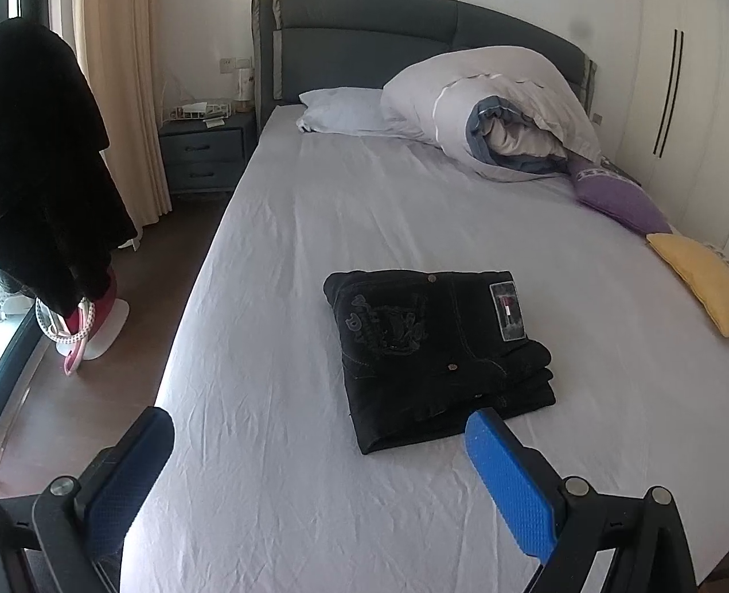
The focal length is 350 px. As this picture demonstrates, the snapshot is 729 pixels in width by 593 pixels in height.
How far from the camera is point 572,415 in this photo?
1.255ft

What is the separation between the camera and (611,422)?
377 mm

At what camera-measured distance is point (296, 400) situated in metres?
0.36

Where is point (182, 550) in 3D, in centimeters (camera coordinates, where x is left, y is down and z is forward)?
(14.9, 21.6, 21.7)

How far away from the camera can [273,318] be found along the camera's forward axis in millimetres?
454

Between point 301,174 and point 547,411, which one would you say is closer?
point 547,411

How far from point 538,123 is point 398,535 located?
1225mm

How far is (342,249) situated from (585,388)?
1.456ft

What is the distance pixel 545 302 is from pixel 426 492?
40.2cm

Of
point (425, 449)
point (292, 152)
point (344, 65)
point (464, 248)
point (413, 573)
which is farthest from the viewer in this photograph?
point (344, 65)

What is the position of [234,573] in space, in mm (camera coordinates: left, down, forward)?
(100, 227, 214)

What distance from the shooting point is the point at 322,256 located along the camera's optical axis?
0.58 m

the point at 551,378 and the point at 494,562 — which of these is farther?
the point at 551,378

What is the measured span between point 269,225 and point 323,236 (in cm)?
10.6

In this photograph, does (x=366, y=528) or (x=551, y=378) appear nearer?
(x=366, y=528)

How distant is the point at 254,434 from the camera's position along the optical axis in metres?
0.32

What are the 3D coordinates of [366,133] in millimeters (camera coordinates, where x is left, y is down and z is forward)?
(-20, -632, 1288)

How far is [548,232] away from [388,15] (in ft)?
5.30

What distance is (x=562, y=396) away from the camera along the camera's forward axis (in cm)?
40.6

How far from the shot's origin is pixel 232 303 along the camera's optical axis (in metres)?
0.47

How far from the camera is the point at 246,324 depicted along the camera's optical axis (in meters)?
0.44

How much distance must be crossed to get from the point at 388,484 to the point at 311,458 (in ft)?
0.25

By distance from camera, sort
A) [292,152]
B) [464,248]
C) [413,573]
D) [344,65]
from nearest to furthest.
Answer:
[413,573] < [464,248] < [292,152] < [344,65]
